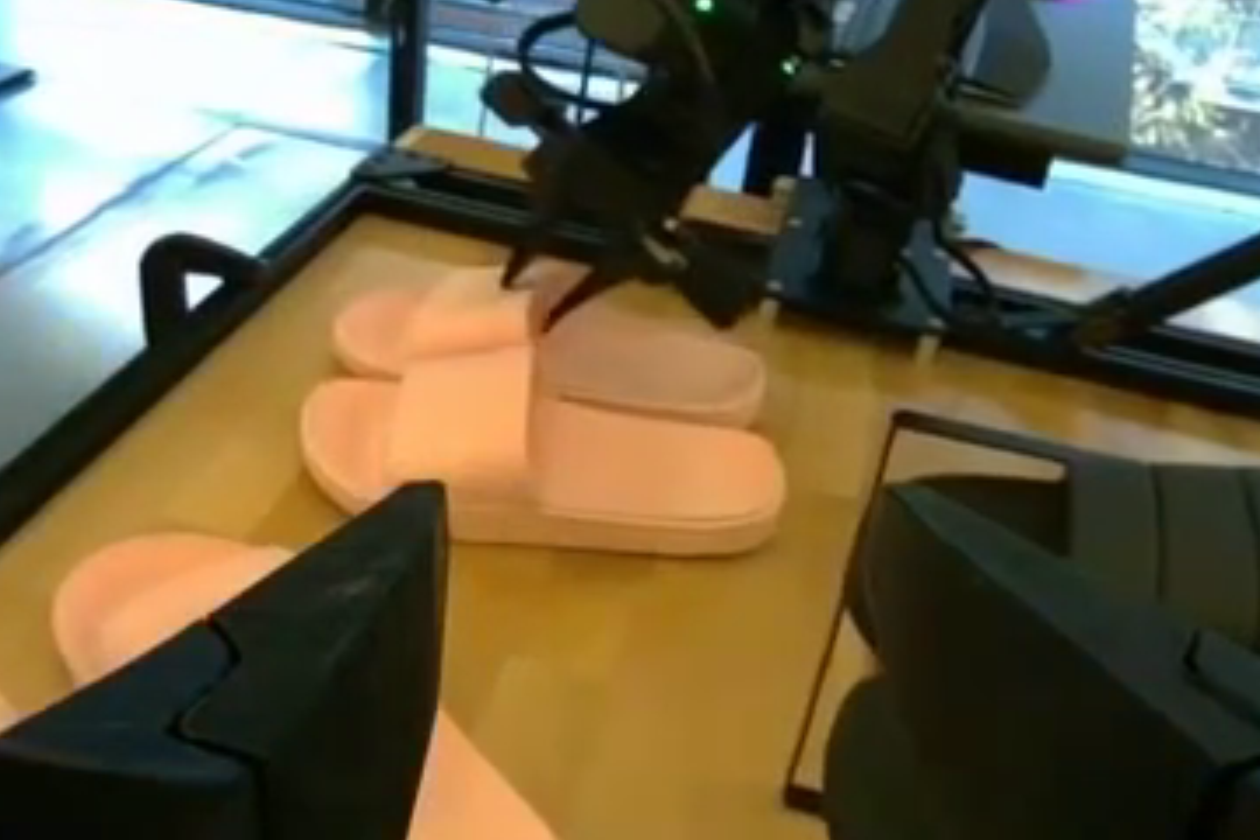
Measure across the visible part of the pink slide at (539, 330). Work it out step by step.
Real size ≈ 25.4 cm
Edges: (351, 304), (760, 361)
Size in pixels = √((760 - 351)² + (361 - 304)²) = 413 px
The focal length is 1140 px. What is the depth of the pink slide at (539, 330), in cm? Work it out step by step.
Depth = focal length · real size / size in pixels = 1140 · 25.4 / 413 = 70.1 cm
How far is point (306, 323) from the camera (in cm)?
72.3
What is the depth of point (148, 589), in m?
0.48
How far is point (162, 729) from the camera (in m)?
0.06
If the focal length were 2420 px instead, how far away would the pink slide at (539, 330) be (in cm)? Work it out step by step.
Depth = focal length · real size / size in pixels = 2420 · 25.4 / 413 = 148.8 cm
